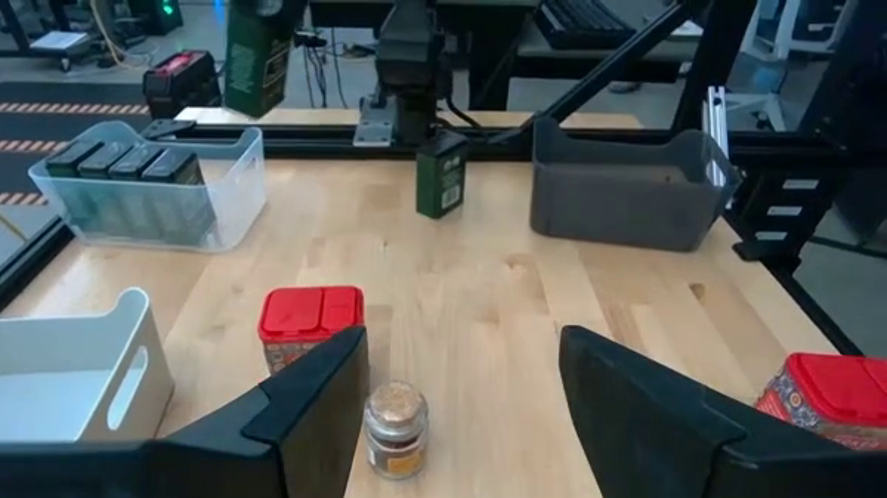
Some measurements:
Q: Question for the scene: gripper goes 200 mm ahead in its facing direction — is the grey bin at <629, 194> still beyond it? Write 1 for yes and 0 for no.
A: 1
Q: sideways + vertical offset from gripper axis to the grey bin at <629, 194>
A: Aligning the claw with the grey bin at <629, 194> in the tool frame takes 0.195 m right and 0.034 m down.
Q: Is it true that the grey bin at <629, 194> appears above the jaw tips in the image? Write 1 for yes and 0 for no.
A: 1.
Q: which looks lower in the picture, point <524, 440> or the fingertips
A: Point <524, 440> is lower in the picture.
